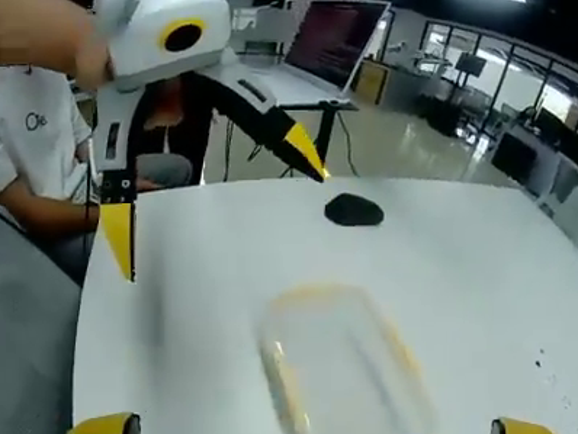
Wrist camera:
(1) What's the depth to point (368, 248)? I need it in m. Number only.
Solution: 0.458
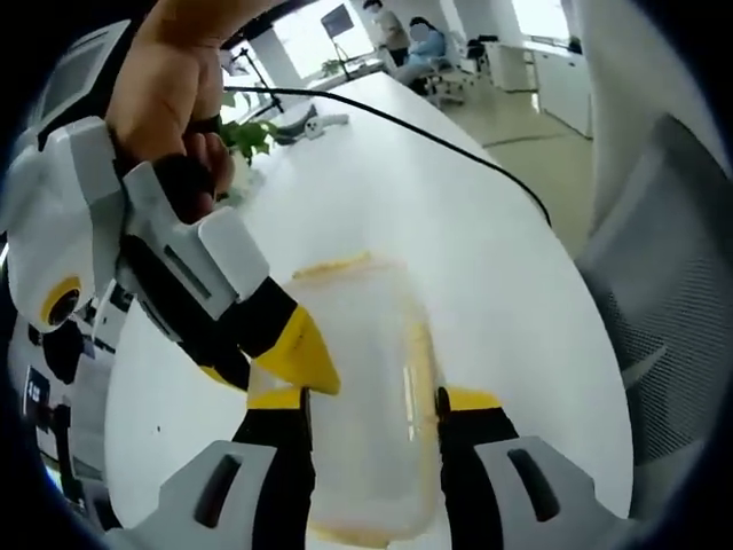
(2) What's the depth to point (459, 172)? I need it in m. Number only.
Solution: 0.300
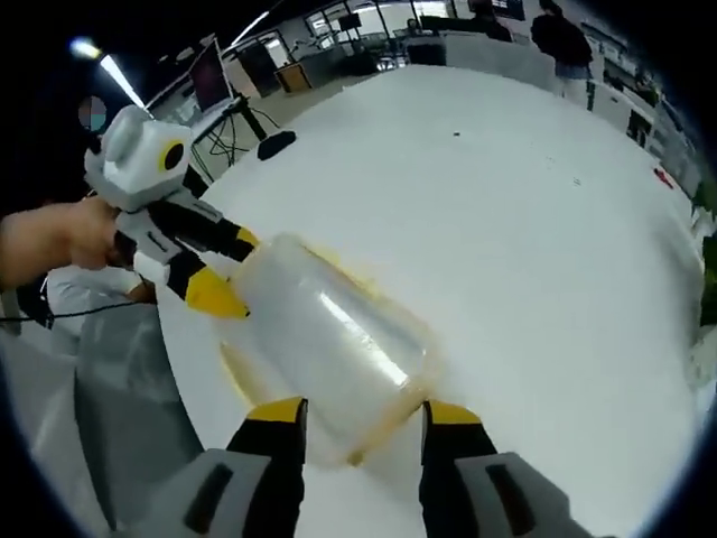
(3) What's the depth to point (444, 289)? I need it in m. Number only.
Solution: 0.209
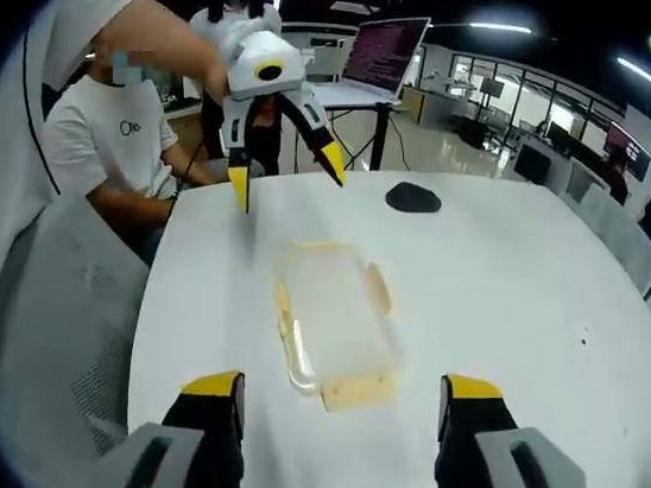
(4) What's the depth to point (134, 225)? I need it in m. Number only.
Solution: 0.500
